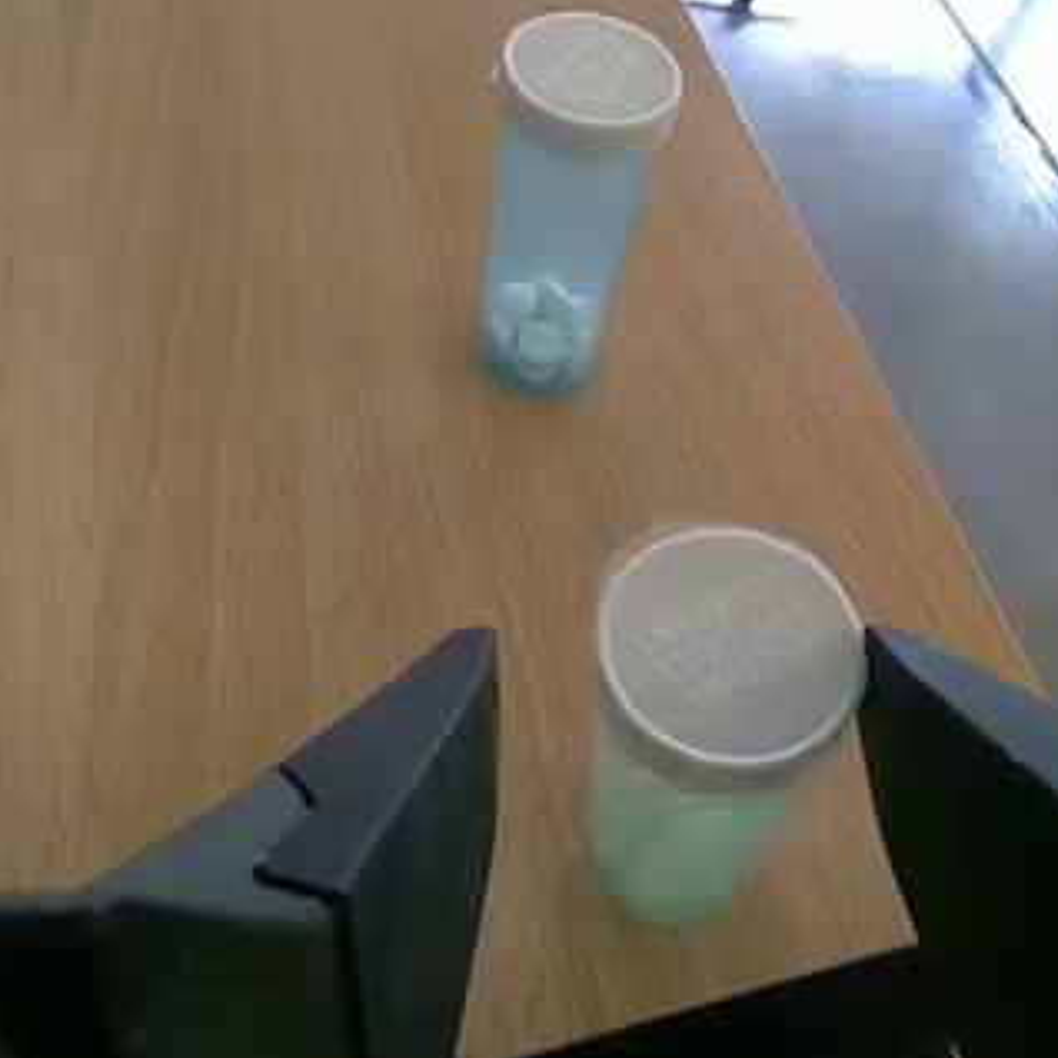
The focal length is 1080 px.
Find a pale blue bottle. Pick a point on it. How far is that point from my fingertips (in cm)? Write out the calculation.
Where the fingertips would meet: at (699, 666), depth ≈ 10.9 cm
Pale blue bottle: at (590, 78), depth ≈ 14.9 cm
Forward = object depth − fingertip depth = 14.9 − 10.9 = 4.0 cm
Right of the fingertips ≈ -1.1 cm
Down from the fingertips ≈ -7.5 cm
Total distance = √(forward² + right² + down²) = √(4.0² + (-1.1)² + (-7.5)²) = 8.6 cm
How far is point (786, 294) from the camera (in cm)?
21.3
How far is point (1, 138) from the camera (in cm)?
20.5
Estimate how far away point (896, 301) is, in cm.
169.7
